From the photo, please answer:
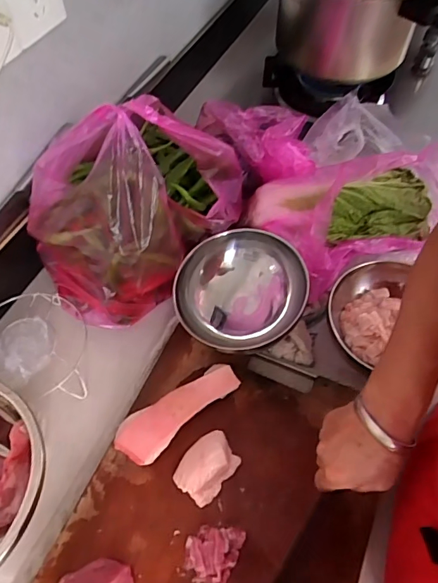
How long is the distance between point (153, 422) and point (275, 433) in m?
0.144

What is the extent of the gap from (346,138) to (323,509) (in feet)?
1.642

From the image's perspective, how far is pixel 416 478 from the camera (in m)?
0.415

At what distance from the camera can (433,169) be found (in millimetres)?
622

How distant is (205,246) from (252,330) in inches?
5.04

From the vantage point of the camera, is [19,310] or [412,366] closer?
[412,366]

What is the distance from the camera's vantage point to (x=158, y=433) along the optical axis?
50.2 centimetres

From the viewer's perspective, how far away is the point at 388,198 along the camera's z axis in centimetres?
60.6

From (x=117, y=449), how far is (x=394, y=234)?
0.464 meters

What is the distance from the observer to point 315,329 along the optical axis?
2.050ft

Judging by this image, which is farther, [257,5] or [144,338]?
[257,5]

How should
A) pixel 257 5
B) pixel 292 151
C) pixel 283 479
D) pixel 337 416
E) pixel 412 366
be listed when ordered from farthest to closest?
pixel 257 5, pixel 292 151, pixel 283 479, pixel 337 416, pixel 412 366

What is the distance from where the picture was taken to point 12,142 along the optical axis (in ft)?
1.838

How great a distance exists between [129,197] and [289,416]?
0.317 meters

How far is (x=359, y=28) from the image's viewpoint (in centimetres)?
67.9

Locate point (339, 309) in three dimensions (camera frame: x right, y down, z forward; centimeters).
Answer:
(16.8, 2.5, 61.4)

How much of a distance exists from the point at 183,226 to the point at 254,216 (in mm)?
100

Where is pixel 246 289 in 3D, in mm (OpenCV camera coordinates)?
(37, -3, 592)

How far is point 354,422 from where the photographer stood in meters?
0.403

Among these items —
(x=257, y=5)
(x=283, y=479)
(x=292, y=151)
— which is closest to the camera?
(x=283, y=479)

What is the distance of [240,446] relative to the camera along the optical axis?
51.5 cm

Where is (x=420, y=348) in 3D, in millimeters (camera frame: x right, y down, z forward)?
(171, 48, 374)
